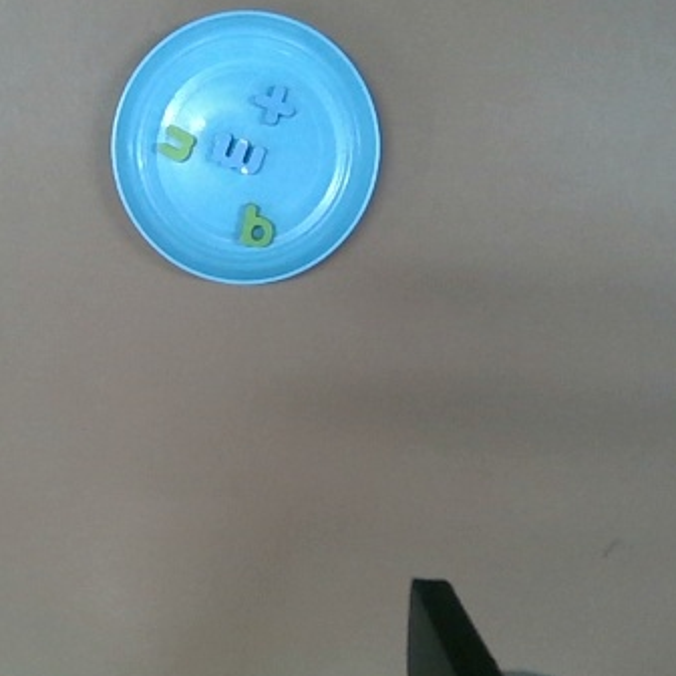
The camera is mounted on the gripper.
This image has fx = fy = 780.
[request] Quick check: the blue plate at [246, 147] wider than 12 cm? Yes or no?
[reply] Yes.
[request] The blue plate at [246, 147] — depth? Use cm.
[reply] 59.9 cm, roughly.
